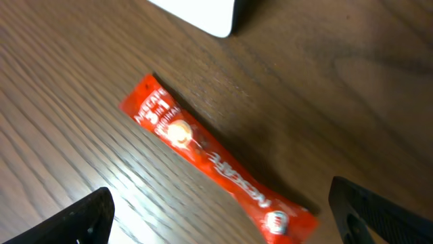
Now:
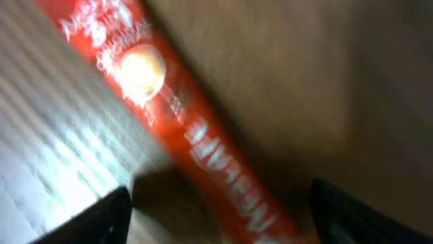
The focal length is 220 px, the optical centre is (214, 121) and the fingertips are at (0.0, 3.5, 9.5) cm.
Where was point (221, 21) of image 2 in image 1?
[220, 96]
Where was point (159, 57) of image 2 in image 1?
[187, 125]
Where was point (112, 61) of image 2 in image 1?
[162, 130]
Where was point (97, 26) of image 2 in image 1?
[152, 115]
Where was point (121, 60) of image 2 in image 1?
[167, 129]
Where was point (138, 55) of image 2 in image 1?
[175, 125]
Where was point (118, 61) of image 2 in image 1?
[165, 130]
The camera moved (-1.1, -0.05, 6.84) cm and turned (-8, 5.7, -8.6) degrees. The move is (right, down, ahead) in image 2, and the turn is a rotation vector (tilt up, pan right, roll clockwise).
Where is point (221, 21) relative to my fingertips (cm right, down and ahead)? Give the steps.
Same point in image 1: (220, 96)
Lens distortion: small
Without the rotation = (220, 96) rotated by (8, -5.7, 8.6) degrees = (204, 64)
Disparity in y = 64 − 21 = 43 px
Pixels from centre = 64 − 121 = -57 px
Depth = (focal length × move down − pixels from centre × move ahead) ÷ disparity = (220 × (-0.05) − (-57) × 6.84) ÷ 43 = (-11 − (-389.88)) ÷ 43 = 378.88 ÷ 43 = 8.8 cm
Right of the camera = (x − centre x) × depth ÷ focal length = (221 − 214) × 8.8 ÷ 220 = 0.3 cm
Down from the camera = (y − centre y) × depth ÷ focal length = (21 − 121) × 8.8 ÷ 220 = -4.0 cm
Offset = (right, down, depth) − fingertips = (0.3, -4.0, 8.8) − (0.0, 3.5, 9.5) = (0.3, -7.5, -0.7) cm
If I closed now, would that point be between the fingertips? no
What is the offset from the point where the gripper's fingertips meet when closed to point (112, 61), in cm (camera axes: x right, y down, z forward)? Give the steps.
Same point in image 1: (162, 130)
Lens distortion: small
Without the rotation = (162, 130) rotated by (8, -5.7, 8.6) degrees = (139, 89)
Disparity in y = 89 − 61 = 28 px
Pixels from centre = 89 − 121 = -32 px
Depth = (focal length × move down − pixels from centre × move ahead) ÷ disparity = (220 × (-0.05) − (-32) × 6.84) ÷ 28 = (-11 − (-218.88)) ÷ 28 = 207.88 ÷ 28 = 7.4 cm
Right of the camera = (x − centre x) × depth ÷ focal length = (112 − 214) × 7.4 ÷ 220 = -3.4 cm
Down from the camera = (y − centre y) × depth ÷ focal length = (61 − 121) × 7.4 ÷ 220 = -2.0 cm
Offset = (right, down, depth) − fingertips = (-3.4, -2.0, 7.4) − (0.0, 3.5, 9.5) = (-3.4, -5.5, -2.1) cm
If I closed now, would that point be between the fingertips? no
